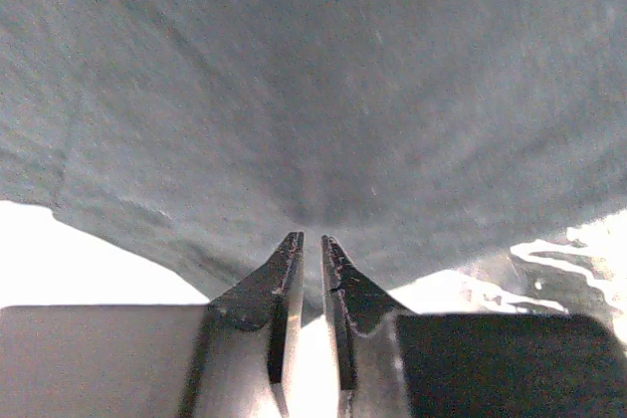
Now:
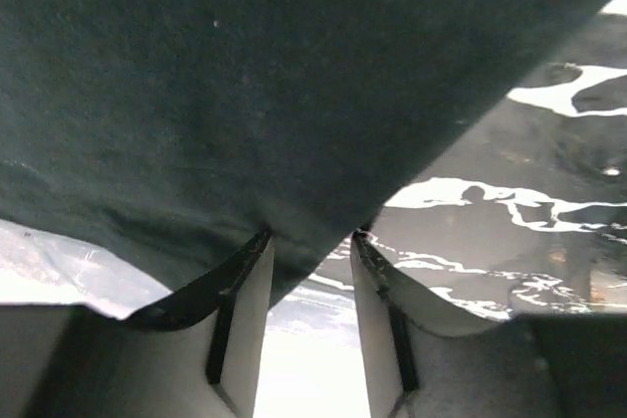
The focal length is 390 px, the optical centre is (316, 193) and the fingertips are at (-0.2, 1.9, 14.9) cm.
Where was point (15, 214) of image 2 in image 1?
[117, 238]
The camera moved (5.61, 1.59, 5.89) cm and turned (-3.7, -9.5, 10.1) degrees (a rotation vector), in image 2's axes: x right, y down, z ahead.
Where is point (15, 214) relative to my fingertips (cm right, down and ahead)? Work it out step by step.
Match in image 1: (117, 238)
Lens distortion: small
Without the rotation = (117, 238) rotated by (3.7, 9.5, -10.1) degrees = (201, 237)
Shift in x = 201 − 15 = 186 px
Pixels from centre = 201 − 316 = -115 px
Depth = (focal length × move right − pixels from centre × move ahead) ÷ shift = (390 × 5.61 − (-115) × 5.89) ÷ 186 = (2187.9 − (-677.35)) ÷ 186 = 2865.25 ÷ 186 = 15.4 cm
Right of the camera ≈ -12.1 cm
Down from the camera ≈ 0.8 cm
From the fingertips = (right, down, depth) − fingertips = (-12.1, 0.8, 15.4) − (-0.2, 1.9, 14.9) = (-11.9, -1.1, 0.5) cm
Between the fingers? no
